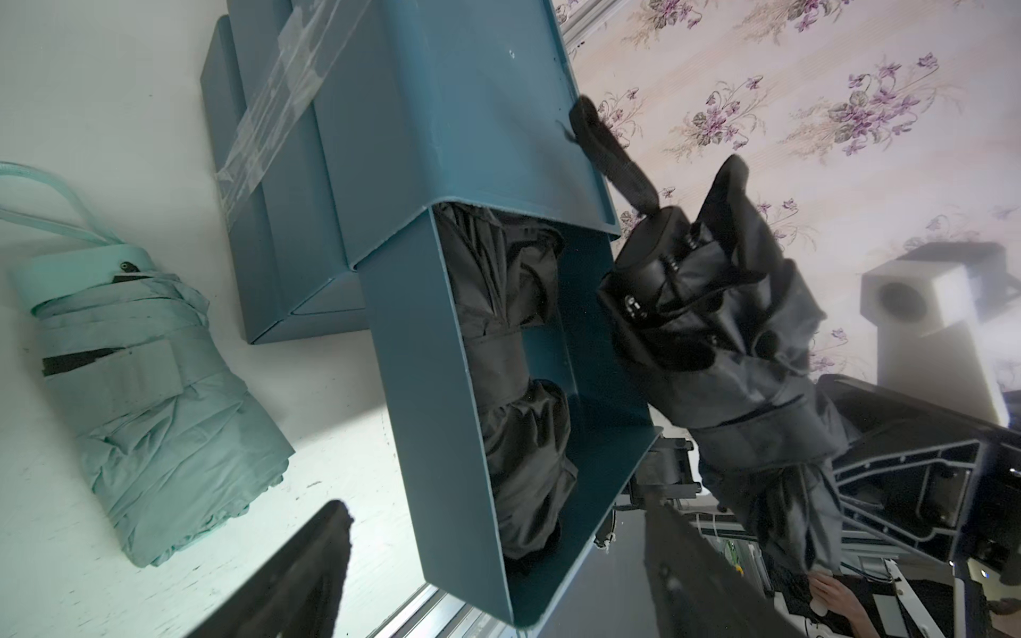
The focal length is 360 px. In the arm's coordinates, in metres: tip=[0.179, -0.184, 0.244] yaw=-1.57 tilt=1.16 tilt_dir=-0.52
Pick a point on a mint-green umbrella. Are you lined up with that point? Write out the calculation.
Mint-green umbrella: pixel (154, 397)
Where the gripper would land, going straight down: (254, 509)
Offset right in the picture ≈ -0.062 m
Offset up in the picture ≈ 0.050 m
Picture right, in the arm's axes = (cos(yaw), sin(yaw)) = (cos(-1.57), sin(-1.57)) = (0.001, -1.000)
Picture up, in the arm's axes = (-sin(yaw), cos(yaw)) = (1.000, 0.001)
Move = offset right × picture right + offset up × picture up = -0.062 × (0.001, -1.000) + 0.050 × (1.000, 0.001) = (0.050, 0.062) m
Target = tip + move = (0.179, -0.184) + (0.050, 0.062) = (0.229, -0.122) m
Distance to move = √(0.050² + 0.062²) = 0.080 m
Lined up (within 0.02 m)? 0.080 ≥ 0.02, so no
